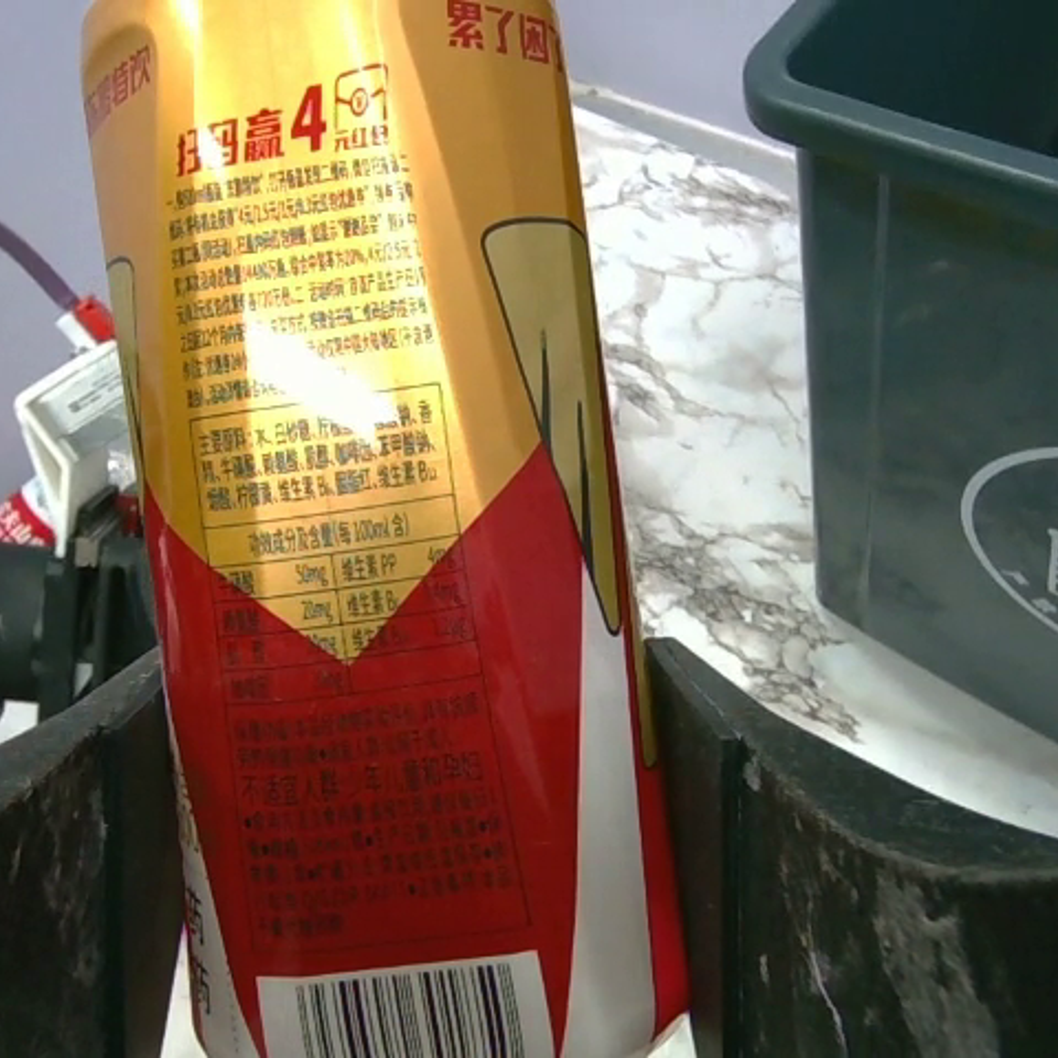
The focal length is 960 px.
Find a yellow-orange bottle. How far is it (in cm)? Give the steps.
Location: (336, 166)
Endpoints: (152, 554), (618, 498)
Size in the image = √((618 - 152)² + (554 - 498)²) = 469 px
Physical size ≈ 5.3 cm
Distance = focal length × physical size / size in the image = 960 × 5.3 / 469 = 10.8 cm
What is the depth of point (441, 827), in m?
0.097
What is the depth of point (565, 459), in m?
0.106
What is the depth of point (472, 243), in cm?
10.3
